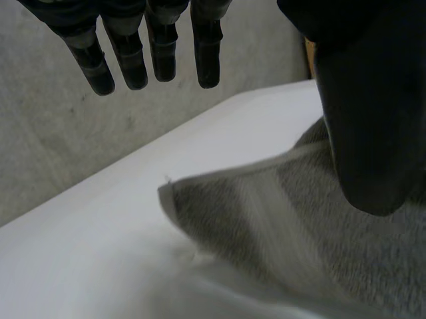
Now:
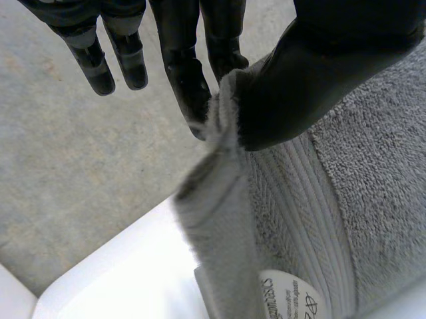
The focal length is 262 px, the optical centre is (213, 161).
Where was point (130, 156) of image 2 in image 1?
out of view
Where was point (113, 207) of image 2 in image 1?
out of view
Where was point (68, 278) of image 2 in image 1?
out of view
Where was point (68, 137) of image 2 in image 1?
out of view
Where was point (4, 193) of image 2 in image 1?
out of view
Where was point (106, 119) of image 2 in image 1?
out of view
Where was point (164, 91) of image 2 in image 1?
out of view
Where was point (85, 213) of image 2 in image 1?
out of view
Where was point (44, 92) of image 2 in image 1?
out of view
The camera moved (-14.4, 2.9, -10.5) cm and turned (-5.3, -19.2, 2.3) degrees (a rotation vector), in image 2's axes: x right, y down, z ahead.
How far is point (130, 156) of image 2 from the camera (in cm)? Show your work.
In image 1: out of view, so can't triangulate
Estimated depth ≈ 65.3 cm
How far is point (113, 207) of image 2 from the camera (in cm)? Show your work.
In image 1: out of view, so can't triangulate
Estimated depth ≈ 64.8 cm
